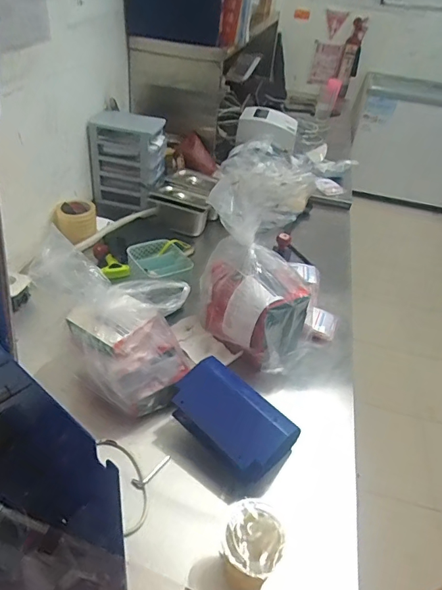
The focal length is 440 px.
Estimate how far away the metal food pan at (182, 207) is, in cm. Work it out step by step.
Edges: (149, 206), (210, 206)
Actual size: about 17.7 cm
Size in the image = 210 - 149 = 61 px
Distance = focal length * actual size / size in the image = 440 * 17.7 / 61 = 127.7 cm
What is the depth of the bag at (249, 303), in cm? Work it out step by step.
Edges: (204, 270), (303, 334)
Actual size: about 23.3 cm
Size in the image = sqrt((303 - 204)^2 + (334 - 270)^2) = 118 px
Distance = focal length * actual size / size in the image = 440 * 23.3 / 118 = 86.9 cm
